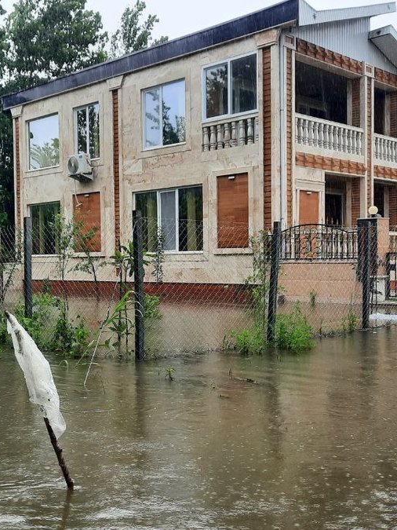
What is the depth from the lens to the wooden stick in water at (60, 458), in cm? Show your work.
Edges: (46, 417), (72, 489)
True size across the line of sight ≈ 40.3 cm
Apparent size = √((72 - 46)² + (489 - 417)²) = 77 px
Focal length ≈ 680 px
Depth = focal length · true size / apparent size = 680 · 40.3 / 77 = 355.9 cm
